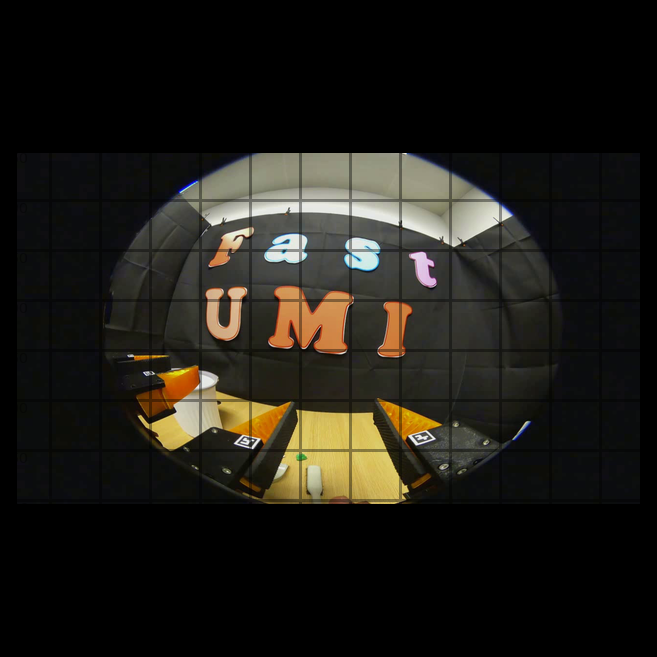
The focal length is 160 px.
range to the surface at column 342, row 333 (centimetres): 72.6
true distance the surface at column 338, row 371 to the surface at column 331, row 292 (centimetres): 43.5
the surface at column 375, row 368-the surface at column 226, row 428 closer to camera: surface at column 226, row 428
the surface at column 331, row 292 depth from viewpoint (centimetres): 72.2
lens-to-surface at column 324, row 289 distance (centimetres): 72.9
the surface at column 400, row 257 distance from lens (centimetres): 75.8
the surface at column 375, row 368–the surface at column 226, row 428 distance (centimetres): 75.5
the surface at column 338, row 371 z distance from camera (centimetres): 73.3
